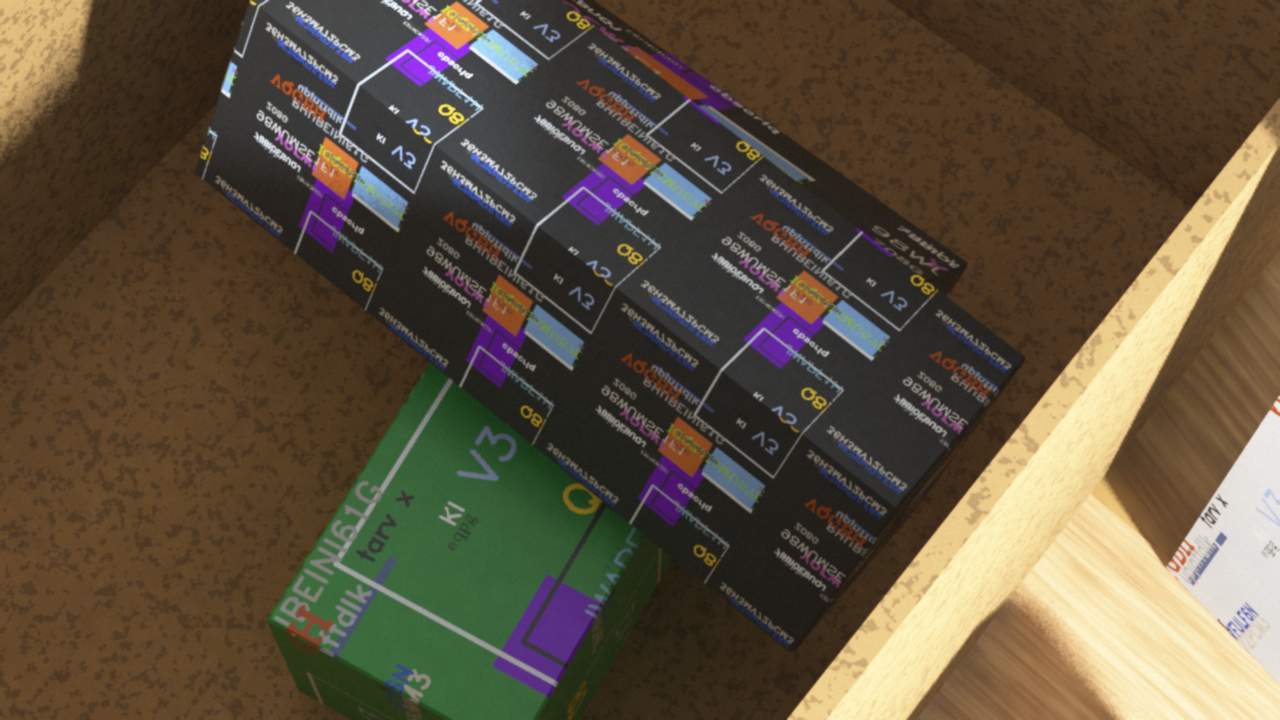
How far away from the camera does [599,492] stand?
2.144ft

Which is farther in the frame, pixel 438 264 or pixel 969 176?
pixel 969 176

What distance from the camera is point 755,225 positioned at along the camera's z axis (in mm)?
643

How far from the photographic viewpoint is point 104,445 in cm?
75.9

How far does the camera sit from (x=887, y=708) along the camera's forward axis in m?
0.62

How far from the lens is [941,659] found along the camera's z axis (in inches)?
26.28

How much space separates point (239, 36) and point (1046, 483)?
23.2 cm

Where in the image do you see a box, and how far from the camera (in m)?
(610,280), 0.613 m

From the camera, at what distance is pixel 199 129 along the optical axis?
800mm

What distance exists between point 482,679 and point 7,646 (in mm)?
164

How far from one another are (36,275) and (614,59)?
0.22m

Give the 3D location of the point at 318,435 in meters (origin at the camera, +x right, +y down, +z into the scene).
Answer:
(-0.097, 0.023, 0.761)

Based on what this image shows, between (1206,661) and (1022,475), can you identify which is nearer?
(1022,475)

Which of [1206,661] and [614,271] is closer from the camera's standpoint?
[614,271]

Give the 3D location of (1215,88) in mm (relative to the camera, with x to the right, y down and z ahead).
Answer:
(168, -79, 731)

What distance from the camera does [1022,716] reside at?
2.399 feet

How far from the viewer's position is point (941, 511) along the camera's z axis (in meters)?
0.75
